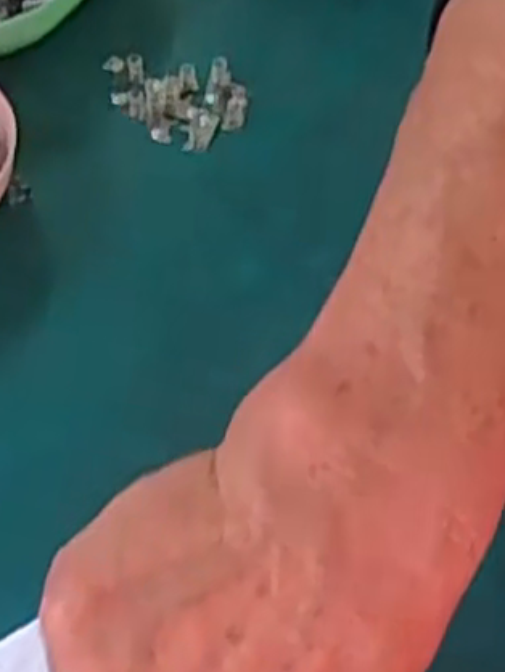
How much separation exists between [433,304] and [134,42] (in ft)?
0.963

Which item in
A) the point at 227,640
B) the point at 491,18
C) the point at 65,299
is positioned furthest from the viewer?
the point at 65,299

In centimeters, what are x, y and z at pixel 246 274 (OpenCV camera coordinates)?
(-0.2, -2.4, 42.6)

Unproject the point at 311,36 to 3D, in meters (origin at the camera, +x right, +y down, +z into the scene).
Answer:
(0.025, -0.128, 0.482)

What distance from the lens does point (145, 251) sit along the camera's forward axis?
0.426 meters

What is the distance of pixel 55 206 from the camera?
43.0cm

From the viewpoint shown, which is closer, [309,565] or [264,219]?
[309,565]

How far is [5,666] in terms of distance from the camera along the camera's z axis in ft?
1.029

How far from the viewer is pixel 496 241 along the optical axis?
233 mm

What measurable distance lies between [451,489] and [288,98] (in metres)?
0.276

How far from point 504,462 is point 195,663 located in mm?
78

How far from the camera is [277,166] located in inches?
17.81

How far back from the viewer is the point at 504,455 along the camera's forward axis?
230mm

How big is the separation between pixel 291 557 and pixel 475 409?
0.162ft

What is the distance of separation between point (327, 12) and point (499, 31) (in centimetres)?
25.8

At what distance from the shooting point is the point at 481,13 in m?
0.249

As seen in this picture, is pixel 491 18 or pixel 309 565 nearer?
pixel 309 565

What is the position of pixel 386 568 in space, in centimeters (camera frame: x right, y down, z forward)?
(2.8, 4.8, 21.9)

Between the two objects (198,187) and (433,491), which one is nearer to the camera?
(433,491)

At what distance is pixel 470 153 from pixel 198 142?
0.755ft

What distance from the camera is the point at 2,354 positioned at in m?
0.398

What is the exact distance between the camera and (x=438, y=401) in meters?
0.223

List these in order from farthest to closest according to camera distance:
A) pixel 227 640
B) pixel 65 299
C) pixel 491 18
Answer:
pixel 65 299 → pixel 491 18 → pixel 227 640
